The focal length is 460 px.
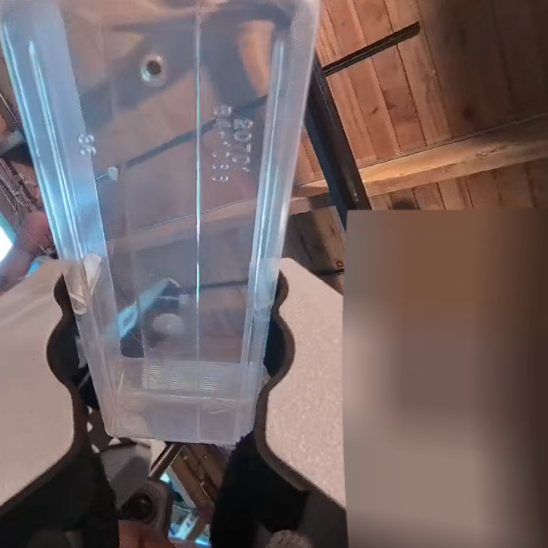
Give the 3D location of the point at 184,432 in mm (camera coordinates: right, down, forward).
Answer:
(-29, 50, 137)

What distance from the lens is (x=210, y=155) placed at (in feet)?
0.29

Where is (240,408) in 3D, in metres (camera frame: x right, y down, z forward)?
(-0.012, 0.040, 0.134)

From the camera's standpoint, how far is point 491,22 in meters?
2.30

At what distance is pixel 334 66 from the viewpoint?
2.57 meters

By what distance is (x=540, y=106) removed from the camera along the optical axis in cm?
240.4

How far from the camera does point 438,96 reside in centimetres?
254.0

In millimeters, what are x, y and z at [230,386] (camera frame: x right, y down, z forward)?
(-14, 32, 129)

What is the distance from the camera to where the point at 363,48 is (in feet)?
8.22

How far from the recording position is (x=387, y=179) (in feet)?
8.41

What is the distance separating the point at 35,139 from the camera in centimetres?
8.2

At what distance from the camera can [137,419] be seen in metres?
0.13
